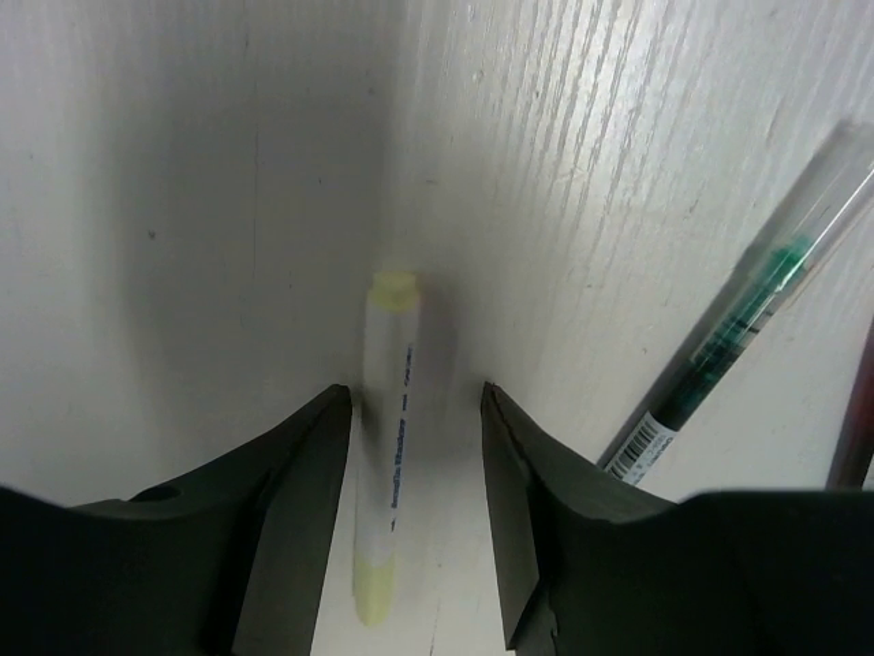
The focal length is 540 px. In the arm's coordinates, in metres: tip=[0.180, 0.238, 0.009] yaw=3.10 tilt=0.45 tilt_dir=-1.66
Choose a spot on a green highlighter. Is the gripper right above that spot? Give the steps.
Green highlighter: at (824, 205)
Going straight down, the gripper lands at: (414, 395)
Error right in the picture ≈ 0.095 m
Error up in the picture ≈ 0.055 m
Picture right, in the arm's axes = (cos(yaw), sin(yaw)) = (cos(3.10), sin(3.10)) = (-0.999, 0.042)
Picture up, in the arm's axes = (-sin(yaw), cos(yaw)) = (-0.042, -0.999)
Move = error right * picture right + error up * picture up = 0.095 * (-0.999, 0.042) + 0.055 * (-0.042, -0.999) = (-0.097, -0.051) m
New position = tip + move = (0.180, 0.238) + (-0.097, -0.051) = (0.083, 0.187) m
Distance to move = sqrt((-0.097)^2 + (-0.051)^2) = 0.110 m
Lined up (within 0.02 m)? 0.110 >= 0.02, so no
